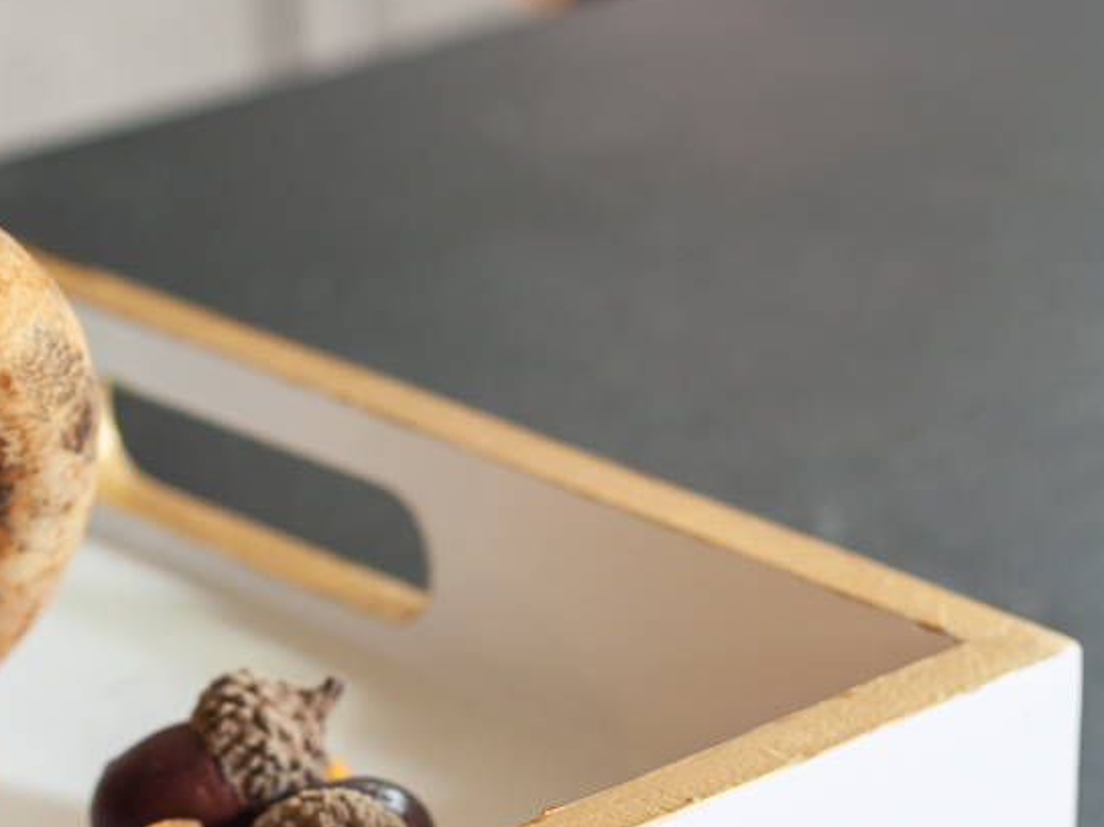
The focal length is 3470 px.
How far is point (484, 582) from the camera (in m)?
0.562
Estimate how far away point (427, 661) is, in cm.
57.6
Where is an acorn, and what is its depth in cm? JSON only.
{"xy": [220, 760], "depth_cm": 50.7}
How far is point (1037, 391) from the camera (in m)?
0.720
